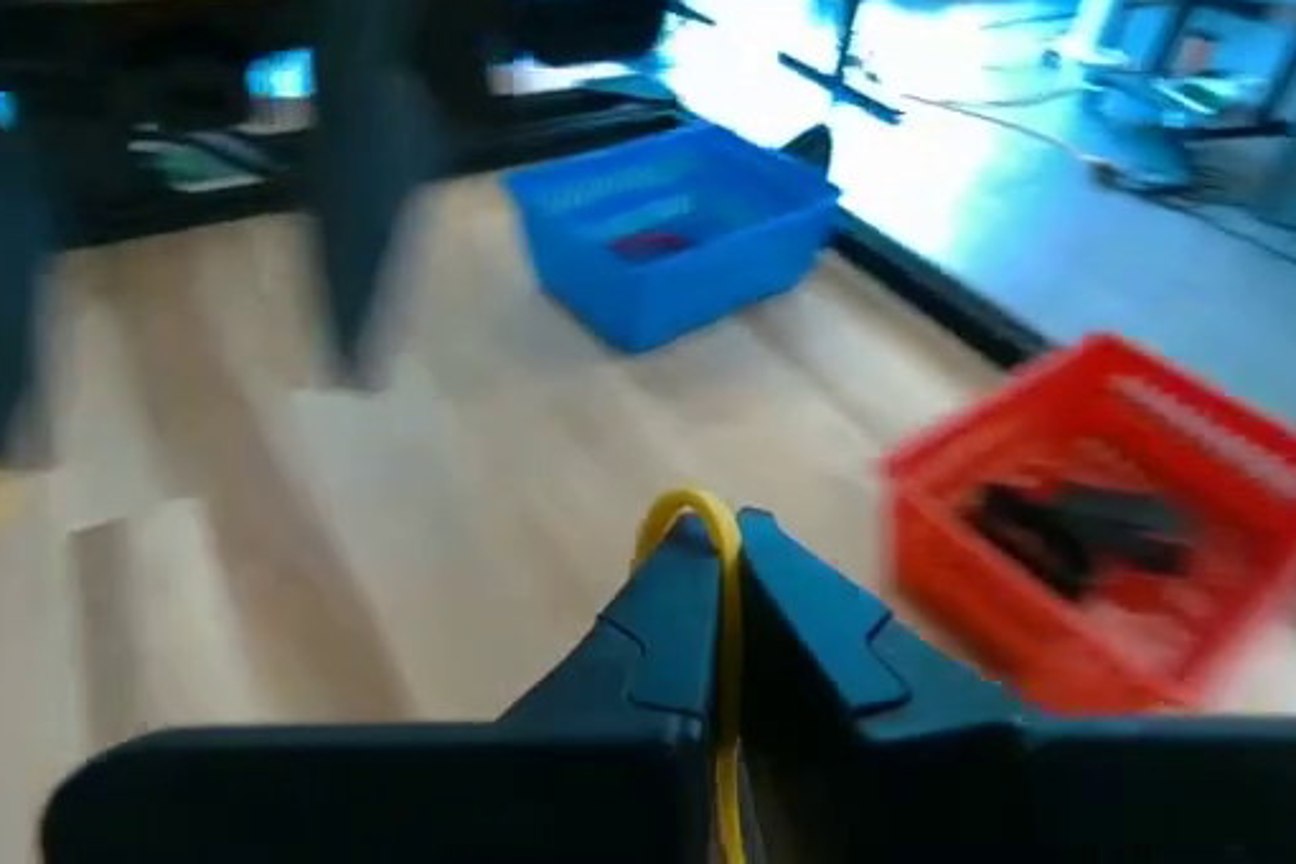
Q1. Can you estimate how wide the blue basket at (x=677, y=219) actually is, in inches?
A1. 6.5 in.

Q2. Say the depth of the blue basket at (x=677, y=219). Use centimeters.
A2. 50.6 cm.

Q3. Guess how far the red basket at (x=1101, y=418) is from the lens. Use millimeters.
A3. 355 mm.

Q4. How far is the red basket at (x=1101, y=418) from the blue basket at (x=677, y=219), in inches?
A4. 10.3 in.

